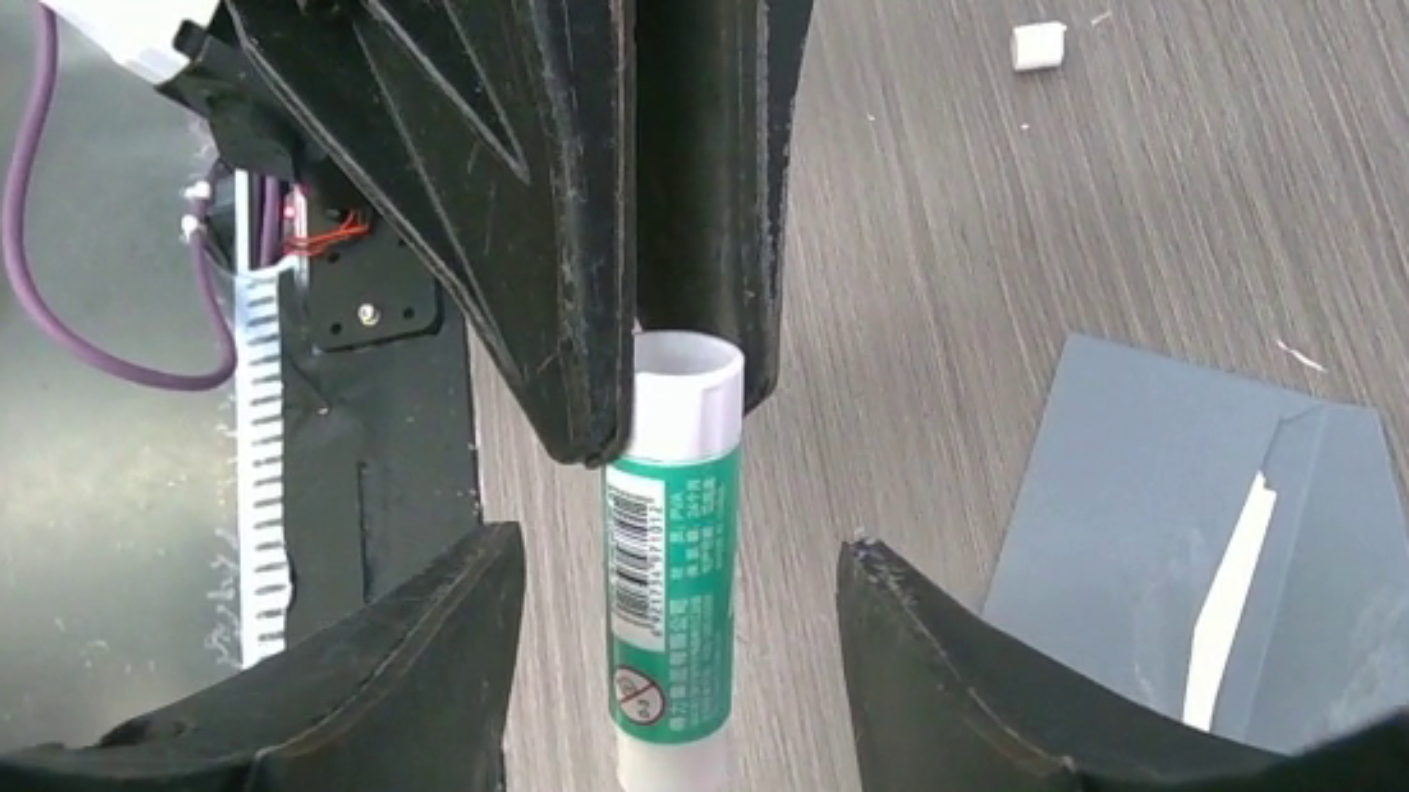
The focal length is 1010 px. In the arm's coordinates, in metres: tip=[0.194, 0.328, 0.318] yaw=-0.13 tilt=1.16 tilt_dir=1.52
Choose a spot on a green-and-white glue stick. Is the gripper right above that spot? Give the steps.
Green-and-white glue stick: at (676, 594)
Where the gripper would land: (675, 559)
Gap right in the image ~ 0.002 m
Gap up in the image ~ -0.006 m
Image right, in the arm's axes = (cos(yaw), sin(yaw)) = (cos(-0.13), sin(-0.13)) = (0.992, -0.130)
Image up, in the arm's axes = (-sin(yaw), cos(yaw)) = (0.130, 0.992)
Move = gap right * image right + gap up * image up = 0.002 * (0.992, -0.130) + (-0.006) * (0.130, 0.992) = (0.001, -0.006) m
Goal = tip + move = (0.194, 0.328) + (0.001, -0.006) = (0.195, 0.322) m
Distance to move = sqrt(0.001**2 + (-0.006)**2) = 0.006 m
Lined up (within 0.02 m)? 0.006 < 0.02, so yes
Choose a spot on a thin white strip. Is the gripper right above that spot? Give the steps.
Thin white strip: at (1231, 576)
Where the gripper would land: (675, 559)
Gap right in the image ~ 0.178 m
Gap up in the image ~ 0.035 m
Image right, in the arm's axes = (cos(yaw), sin(yaw)) = (cos(-0.13), sin(-0.13)) = (0.992, -0.130)
Image up, in the arm's axes = (-sin(yaw), cos(yaw)) = (0.130, 0.992)
Move = gap right * image right + gap up * image up = 0.178 * (0.992, -0.130) + 0.035 * (0.130, 0.992) = (0.181, 0.012) m
Goal = tip + move = (0.194, 0.328) + (0.181, 0.012) = (0.375, 0.340) m
Distance to move = sqrt(0.181**2 + 0.012**2) = 0.181 m
Lined up (within 0.02 m)? 0.181 >= 0.02, so no
